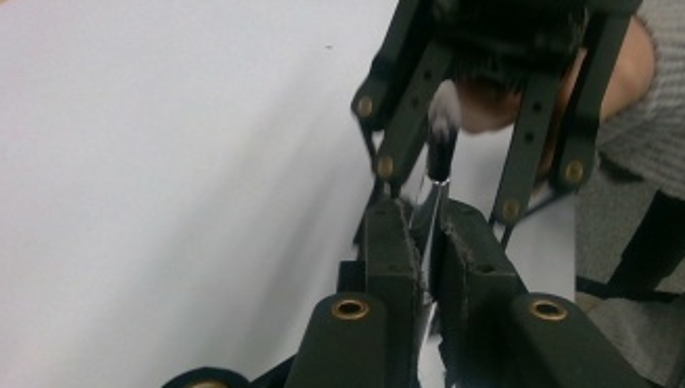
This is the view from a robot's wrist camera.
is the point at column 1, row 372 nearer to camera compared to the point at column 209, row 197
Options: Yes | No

Yes

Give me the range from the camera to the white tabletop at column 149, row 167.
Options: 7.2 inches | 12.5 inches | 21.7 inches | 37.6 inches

12.5 inches

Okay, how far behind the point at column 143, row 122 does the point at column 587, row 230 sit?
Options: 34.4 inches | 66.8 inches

34.4 inches

